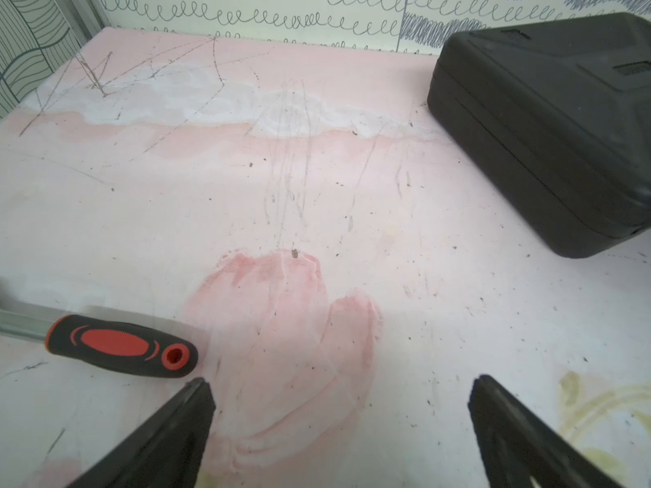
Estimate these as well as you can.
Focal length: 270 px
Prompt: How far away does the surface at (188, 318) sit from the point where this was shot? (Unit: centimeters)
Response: 15.4 centimeters

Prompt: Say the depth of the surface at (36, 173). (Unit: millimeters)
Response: 214 millimeters

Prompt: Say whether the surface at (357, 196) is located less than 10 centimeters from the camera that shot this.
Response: no

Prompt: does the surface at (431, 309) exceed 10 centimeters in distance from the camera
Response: yes

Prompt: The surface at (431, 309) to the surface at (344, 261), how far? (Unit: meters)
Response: 0.058 meters

